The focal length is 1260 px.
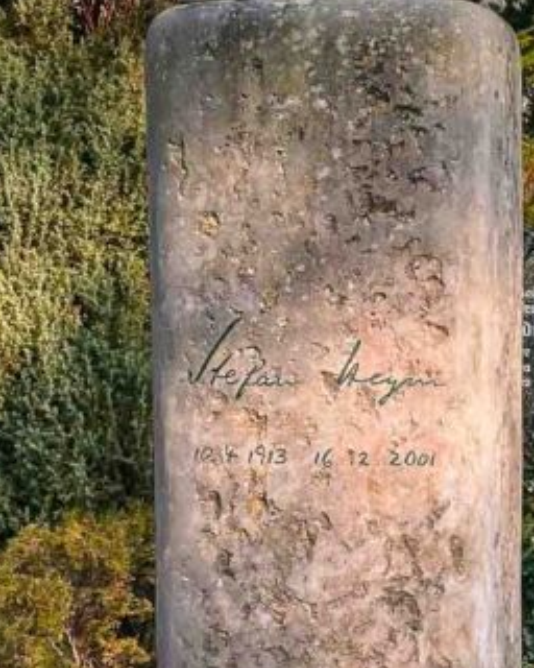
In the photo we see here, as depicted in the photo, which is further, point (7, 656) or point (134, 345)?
point (134, 345)

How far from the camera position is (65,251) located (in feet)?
16.8

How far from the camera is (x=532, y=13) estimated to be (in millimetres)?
7878

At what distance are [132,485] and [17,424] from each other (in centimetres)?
54

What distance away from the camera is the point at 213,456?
85.2 inches

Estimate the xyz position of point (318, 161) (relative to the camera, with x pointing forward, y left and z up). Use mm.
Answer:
(2059, -84, 283)

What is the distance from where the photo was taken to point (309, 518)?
2.13 m

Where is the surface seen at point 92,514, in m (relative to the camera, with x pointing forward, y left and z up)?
(4.99, 0.67, -0.70)

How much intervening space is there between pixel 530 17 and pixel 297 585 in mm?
6404

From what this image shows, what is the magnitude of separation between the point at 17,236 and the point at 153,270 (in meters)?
2.91

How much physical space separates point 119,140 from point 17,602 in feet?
6.62

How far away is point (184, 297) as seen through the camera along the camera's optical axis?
216 centimetres

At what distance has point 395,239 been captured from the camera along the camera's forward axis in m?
2.05

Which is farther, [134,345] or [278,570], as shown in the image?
[134,345]

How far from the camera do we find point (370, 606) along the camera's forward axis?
6.95ft

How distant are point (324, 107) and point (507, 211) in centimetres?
38

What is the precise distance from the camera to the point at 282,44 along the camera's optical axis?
204 centimetres

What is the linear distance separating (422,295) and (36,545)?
2.59 metres

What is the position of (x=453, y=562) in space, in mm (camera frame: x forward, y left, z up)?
(2094, -308, -375)

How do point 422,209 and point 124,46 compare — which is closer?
point 422,209

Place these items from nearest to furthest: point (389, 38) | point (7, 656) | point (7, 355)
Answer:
point (389, 38), point (7, 656), point (7, 355)

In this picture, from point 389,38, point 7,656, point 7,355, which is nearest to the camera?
point 389,38

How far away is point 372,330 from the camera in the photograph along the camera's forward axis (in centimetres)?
207
